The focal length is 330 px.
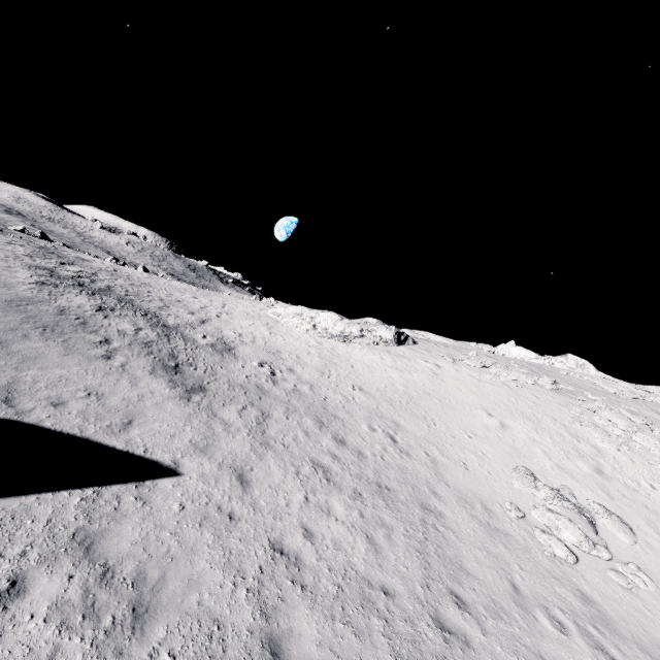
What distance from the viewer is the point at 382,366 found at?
85.7ft

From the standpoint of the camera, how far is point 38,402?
31.2 ft

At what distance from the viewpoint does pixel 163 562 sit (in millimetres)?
6602

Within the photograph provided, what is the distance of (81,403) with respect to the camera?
33.6 ft

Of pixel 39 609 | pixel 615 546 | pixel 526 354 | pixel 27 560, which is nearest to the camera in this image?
pixel 39 609

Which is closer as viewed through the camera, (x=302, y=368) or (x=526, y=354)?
(x=302, y=368)

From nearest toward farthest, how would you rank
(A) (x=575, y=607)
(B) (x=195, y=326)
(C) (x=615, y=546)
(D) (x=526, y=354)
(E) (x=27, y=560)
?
1. (E) (x=27, y=560)
2. (A) (x=575, y=607)
3. (C) (x=615, y=546)
4. (B) (x=195, y=326)
5. (D) (x=526, y=354)

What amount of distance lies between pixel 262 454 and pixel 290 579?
4.48 metres

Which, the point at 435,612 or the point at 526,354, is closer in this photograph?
the point at 435,612

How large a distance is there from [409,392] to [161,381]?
15.0 meters

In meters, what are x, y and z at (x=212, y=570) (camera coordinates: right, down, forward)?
(-2.43, 4.99, 6.84)

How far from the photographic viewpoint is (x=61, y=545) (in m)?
6.17

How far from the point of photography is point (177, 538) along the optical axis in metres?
7.23

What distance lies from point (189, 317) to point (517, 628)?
24.3 m

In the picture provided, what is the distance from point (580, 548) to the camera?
11.6 meters

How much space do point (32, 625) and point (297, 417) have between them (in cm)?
1049

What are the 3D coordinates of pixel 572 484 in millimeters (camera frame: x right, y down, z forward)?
(11442, 7263, 15547)

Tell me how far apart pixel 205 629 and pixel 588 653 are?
9.07 meters

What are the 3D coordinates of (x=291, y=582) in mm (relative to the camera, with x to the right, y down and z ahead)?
(-855, 5575, 7297)

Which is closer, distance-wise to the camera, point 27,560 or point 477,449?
point 27,560

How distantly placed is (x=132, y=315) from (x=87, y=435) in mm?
12634

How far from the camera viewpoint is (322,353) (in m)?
26.4

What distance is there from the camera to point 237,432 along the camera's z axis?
476 inches
